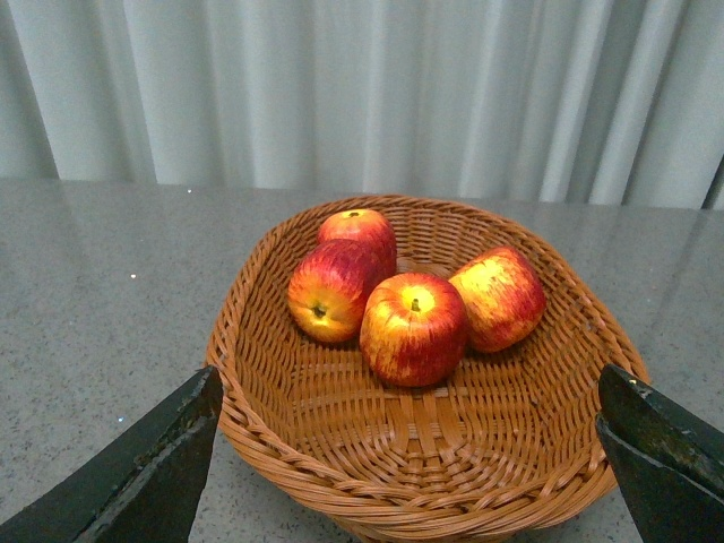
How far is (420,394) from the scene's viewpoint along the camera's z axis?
0.290 m

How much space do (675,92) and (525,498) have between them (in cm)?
64.3

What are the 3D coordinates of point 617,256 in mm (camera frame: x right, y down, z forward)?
(288, -25, 505)

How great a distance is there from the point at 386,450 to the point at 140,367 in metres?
0.188

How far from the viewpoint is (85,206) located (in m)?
0.594

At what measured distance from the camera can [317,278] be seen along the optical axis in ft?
0.991

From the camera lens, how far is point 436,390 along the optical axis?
293mm

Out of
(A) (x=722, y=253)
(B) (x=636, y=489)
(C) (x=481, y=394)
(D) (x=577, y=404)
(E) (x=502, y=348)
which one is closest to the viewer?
(B) (x=636, y=489)

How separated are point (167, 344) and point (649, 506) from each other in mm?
331

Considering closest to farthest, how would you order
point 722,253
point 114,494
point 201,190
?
point 114,494 → point 722,253 → point 201,190

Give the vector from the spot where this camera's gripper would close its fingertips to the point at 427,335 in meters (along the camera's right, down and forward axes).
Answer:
(0.029, 0.012, 0.162)

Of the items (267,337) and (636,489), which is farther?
(267,337)

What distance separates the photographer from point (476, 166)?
0.648m

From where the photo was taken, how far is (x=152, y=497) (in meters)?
0.070

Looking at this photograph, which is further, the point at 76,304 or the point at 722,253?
the point at 722,253

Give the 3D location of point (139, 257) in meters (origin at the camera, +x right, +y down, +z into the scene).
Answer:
(-0.232, -0.022, 0.469)

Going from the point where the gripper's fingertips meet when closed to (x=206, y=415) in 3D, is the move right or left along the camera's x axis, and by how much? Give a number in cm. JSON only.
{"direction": "left", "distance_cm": 3.9}

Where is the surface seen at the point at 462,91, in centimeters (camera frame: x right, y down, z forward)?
(13.6, -25.3, 60.8)

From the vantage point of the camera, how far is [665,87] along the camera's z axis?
0.594 metres

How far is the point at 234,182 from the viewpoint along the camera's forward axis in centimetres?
69.9

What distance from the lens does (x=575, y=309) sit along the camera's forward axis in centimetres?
29.7

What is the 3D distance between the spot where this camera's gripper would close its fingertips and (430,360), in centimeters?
17.3

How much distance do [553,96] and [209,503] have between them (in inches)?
24.34

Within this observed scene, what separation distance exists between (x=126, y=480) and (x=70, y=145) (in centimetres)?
73.3

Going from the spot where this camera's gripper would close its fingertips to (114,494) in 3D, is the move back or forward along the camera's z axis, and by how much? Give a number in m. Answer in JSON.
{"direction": "back", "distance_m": 0.039}

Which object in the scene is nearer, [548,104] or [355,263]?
[355,263]

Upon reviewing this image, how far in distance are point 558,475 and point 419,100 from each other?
552mm
